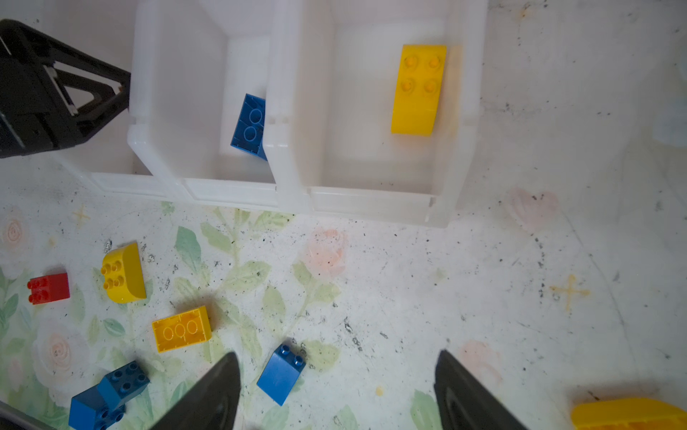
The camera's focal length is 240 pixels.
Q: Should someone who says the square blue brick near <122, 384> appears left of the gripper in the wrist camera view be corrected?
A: No
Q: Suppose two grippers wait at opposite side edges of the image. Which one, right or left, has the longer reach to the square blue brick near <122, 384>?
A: Right
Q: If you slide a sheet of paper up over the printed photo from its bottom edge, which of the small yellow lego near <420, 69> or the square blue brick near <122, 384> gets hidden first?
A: The square blue brick
